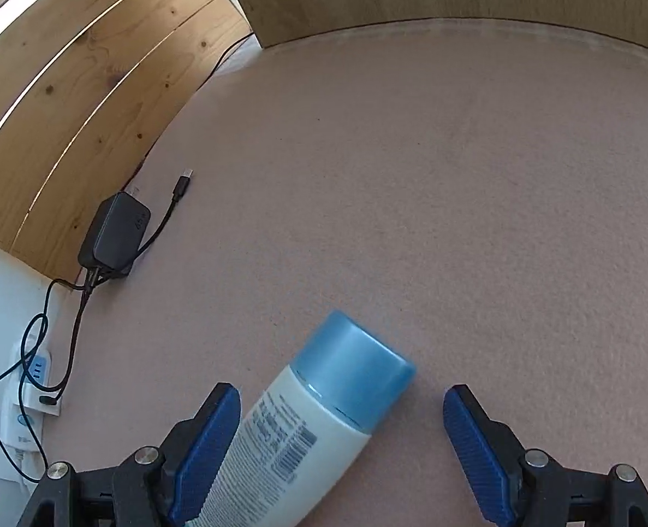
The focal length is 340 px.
From where this photo was taken, how far away is pixel (358,386)?
A: 0.102 meters
B: 0.059 meters
A
how far is it pixel (358,386) to pixel (427,521)
A: 0.061 meters
B: 0.032 meters
A
Need depth of pixel (194,179) from the camera.
A: 0.266 meters
B: 0.473 meters
A
I want to know how far pixel (438,308) is from the camera.
A: 0.130 meters
B: 0.072 meters
C: 0.040 meters
A
